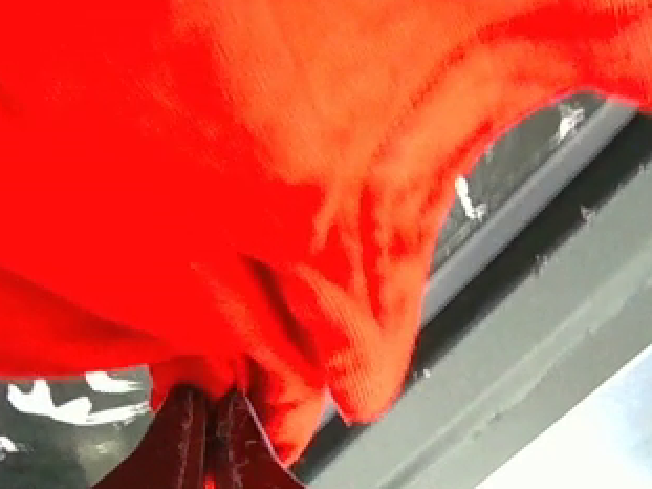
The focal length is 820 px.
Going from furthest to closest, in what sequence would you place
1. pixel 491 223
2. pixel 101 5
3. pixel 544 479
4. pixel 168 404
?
pixel 544 479, pixel 491 223, pixel 168 404, pixel 101 5

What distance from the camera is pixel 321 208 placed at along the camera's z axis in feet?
0.42

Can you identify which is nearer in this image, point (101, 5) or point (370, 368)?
point (101, 5)

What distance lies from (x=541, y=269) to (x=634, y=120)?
0.05m

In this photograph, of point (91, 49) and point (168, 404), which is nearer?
point (91, 49)

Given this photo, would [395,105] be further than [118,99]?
Yes

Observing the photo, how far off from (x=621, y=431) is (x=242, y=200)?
0.35 m

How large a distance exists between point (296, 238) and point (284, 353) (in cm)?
2.1

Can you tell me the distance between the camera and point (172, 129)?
0.11 meters

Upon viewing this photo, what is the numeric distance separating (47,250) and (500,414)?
0.22 m

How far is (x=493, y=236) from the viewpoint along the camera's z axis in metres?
0.21

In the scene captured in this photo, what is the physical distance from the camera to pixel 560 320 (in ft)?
0.86

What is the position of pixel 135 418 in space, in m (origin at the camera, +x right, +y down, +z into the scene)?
(-0.043, 0.039, 0.179)

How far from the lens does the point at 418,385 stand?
24.4 cm

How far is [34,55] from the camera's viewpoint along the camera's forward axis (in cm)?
10.1

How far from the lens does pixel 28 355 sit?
128mm

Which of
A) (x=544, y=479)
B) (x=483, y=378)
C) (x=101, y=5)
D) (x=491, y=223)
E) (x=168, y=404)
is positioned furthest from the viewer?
(x=544, y=479)

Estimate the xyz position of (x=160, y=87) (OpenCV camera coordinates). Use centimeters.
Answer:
(-2.2, -2.1, 10.7)

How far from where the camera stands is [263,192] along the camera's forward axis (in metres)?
0.12

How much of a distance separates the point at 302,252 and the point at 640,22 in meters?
0.07

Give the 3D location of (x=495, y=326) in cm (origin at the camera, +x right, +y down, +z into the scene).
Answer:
(4.8, 2.4, 24.1)

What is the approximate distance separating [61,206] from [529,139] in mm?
106

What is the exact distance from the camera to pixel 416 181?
0.474ft
